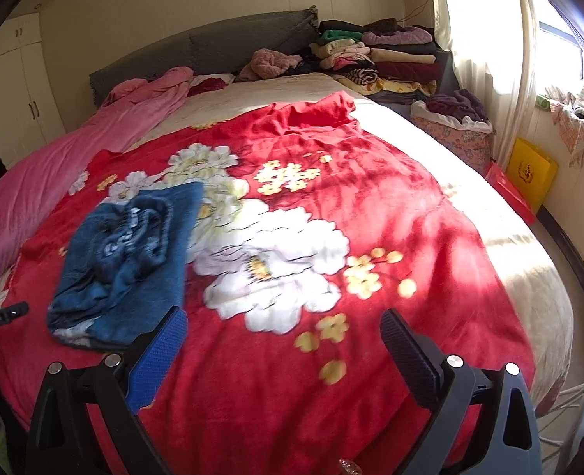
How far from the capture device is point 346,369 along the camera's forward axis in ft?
0.476

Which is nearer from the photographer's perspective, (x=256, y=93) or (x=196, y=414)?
(x=196, y=414)

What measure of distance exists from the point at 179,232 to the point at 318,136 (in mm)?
310

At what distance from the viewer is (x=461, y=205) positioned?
265 millimetres

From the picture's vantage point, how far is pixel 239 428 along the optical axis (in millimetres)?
121

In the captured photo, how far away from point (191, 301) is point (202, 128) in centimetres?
46.4

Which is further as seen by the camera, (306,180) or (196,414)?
(306,180)

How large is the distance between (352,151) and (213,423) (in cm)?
37.9

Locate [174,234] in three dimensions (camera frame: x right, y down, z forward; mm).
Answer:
(-123, -4, 230)

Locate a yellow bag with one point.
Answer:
(529,172)

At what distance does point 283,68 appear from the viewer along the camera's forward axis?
4.372ft

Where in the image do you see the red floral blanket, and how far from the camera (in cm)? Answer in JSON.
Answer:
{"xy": [364, 205], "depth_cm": 25.5}

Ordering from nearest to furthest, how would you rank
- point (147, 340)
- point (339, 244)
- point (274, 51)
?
point (147, 340) → point (339, 244) → point (274, 51)

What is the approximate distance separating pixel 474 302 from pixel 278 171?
31.0 cm

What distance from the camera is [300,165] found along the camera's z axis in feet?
1.173

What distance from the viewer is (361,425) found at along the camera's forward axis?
0.369ft

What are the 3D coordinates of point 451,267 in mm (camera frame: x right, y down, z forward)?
(140, 25, 176)

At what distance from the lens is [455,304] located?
14.9cm

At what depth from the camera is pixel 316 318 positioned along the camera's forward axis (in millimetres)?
179

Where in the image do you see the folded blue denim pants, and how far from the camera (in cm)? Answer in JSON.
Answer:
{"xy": [129, 260], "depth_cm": 18.9}
